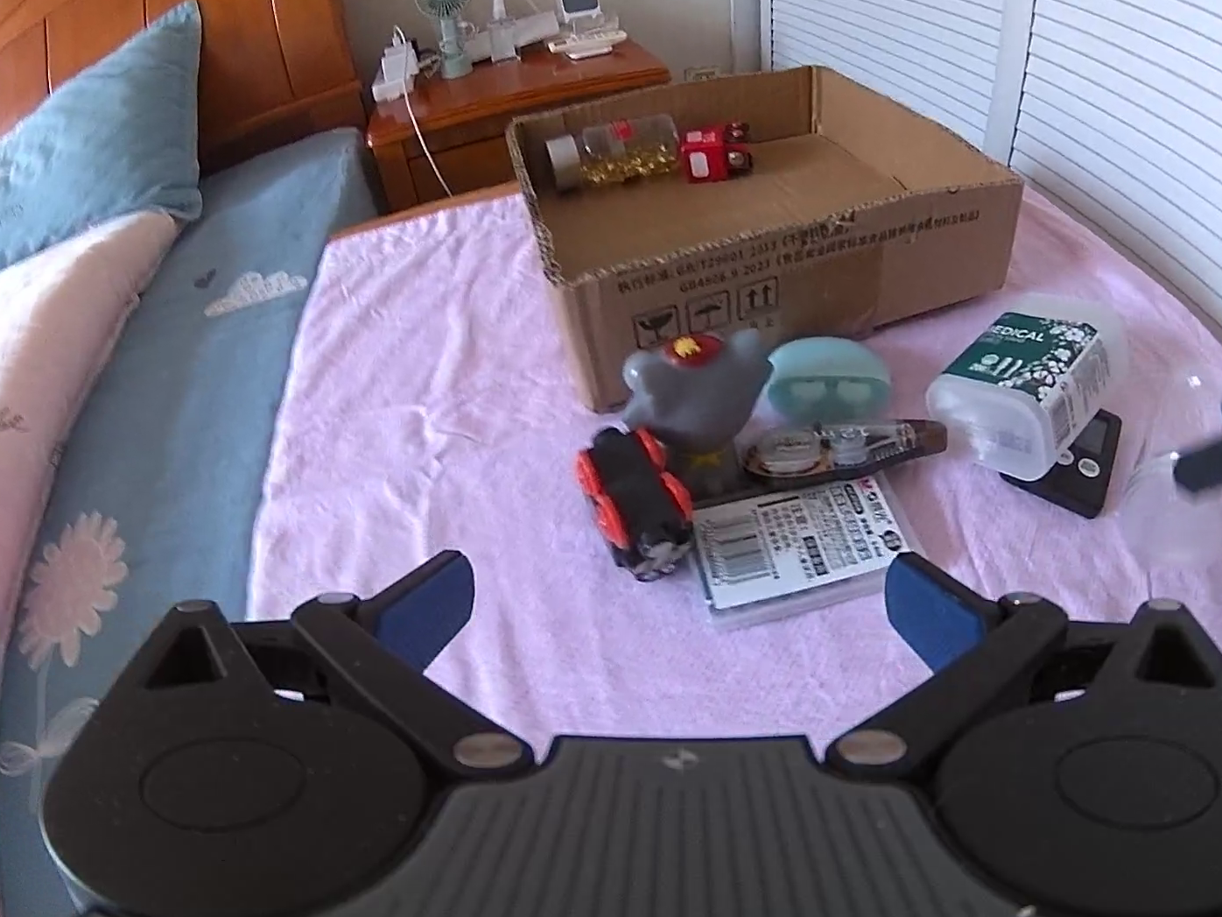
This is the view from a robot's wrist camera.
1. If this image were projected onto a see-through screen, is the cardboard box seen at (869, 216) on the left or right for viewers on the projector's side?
right
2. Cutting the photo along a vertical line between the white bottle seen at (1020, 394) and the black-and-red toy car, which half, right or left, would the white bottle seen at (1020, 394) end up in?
right
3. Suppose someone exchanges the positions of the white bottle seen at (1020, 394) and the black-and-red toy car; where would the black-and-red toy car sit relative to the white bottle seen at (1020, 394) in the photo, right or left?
right
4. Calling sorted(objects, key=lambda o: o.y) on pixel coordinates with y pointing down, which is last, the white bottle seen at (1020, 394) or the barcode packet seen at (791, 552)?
the barcode packet
